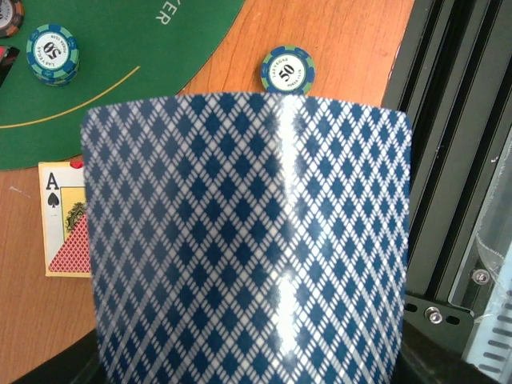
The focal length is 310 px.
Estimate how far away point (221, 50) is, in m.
0.246
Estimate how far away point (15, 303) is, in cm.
27.3
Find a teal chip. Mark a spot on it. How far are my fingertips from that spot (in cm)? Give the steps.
Where the fingertips would meet: pixel (255, 306), depth ≈ 9.5 cm
Teal chip: pixel (52, 54), depth ≈ 23.8 cm
Forward = object depth − fingertip depth = 23.8 − 9.5 = 14.3 cm
Right of the fingertips ≈ -15.5 cm
Down from the fingertips ≈ -14.1 cm
Total distance = √(forward² + right² + down²) = √(14.3² + (-15.5)² + (-14.1)²) = 25.4 cm
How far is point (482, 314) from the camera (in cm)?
25.3
